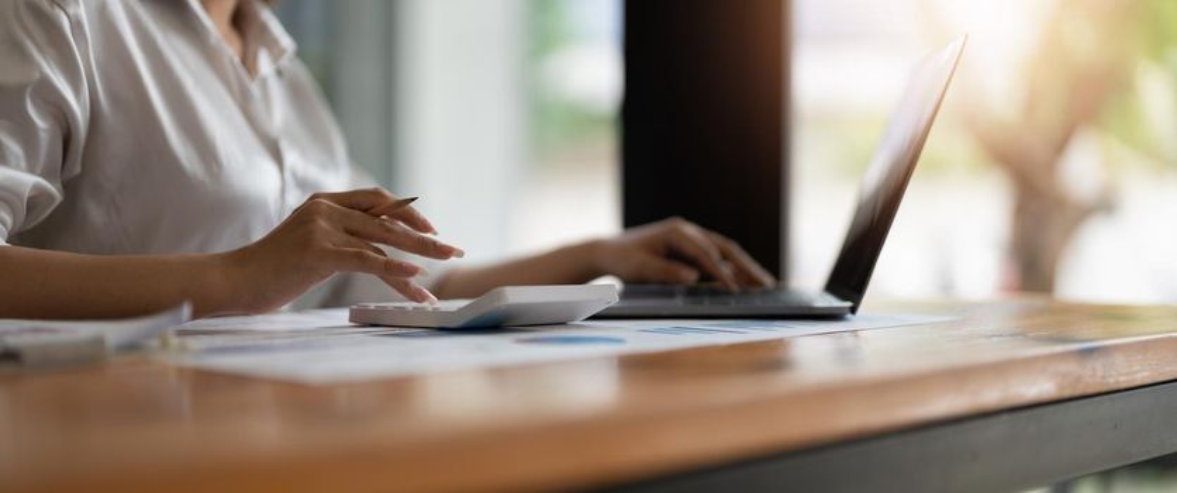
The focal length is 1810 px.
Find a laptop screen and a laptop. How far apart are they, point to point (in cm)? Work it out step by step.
Laptop screen: pixel (890, 173), depth ≈ 125.3 cm
Laptop: pixel (859, 231), depth ≈ 135.3 cm
Difference across the image ≈ 4.0 cm
Depth difference = 135.3 - 125.3 = 10.0 cm
Straight-line distance = sqrt(difference across the image^2 + depth difference^2) = sqrt(4.0^2 + 10.0^2) = 10.8 cm
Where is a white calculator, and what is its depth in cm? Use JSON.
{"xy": [494, 307], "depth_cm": 102.8}
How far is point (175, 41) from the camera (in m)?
1.47
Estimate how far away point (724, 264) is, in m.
1.53
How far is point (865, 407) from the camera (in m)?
0.82
